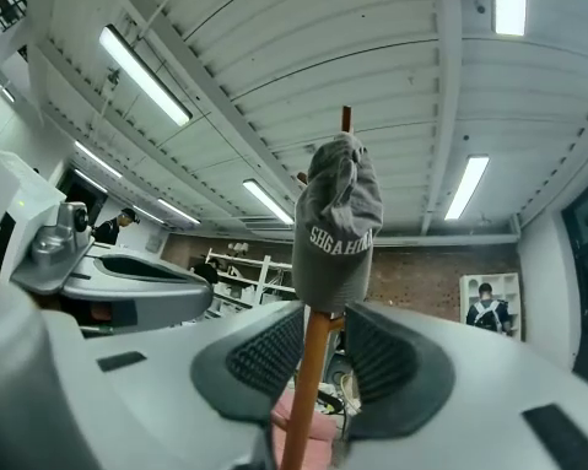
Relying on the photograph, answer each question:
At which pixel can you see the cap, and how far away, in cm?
(339, 228), 18.9 cm

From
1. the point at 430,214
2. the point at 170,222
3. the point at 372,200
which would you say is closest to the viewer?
the point at 372,200

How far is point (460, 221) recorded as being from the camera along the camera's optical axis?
7.051 ft

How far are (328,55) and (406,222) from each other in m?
2.638

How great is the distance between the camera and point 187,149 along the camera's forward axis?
233.1 cm

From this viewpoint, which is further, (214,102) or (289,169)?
(289,169)

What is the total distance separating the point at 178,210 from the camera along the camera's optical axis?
392.0cm

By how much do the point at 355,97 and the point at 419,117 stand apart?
1.817 ft

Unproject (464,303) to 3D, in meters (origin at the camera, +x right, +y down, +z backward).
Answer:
(2.397, 1.096, -1.945)

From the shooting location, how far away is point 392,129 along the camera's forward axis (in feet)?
4.213

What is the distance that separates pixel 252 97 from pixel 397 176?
5.571 feet

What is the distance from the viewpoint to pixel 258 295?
10.515 feet

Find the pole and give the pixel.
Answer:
[306, 390]

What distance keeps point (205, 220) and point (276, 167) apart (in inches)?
129.75

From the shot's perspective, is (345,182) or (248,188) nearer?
(345,182)

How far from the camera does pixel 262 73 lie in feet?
3.728

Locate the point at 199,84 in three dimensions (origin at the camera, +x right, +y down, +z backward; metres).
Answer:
(-0.831, -1.188, -1.180)

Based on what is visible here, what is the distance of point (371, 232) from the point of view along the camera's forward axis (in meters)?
0.218

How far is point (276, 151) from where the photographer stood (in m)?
1.973
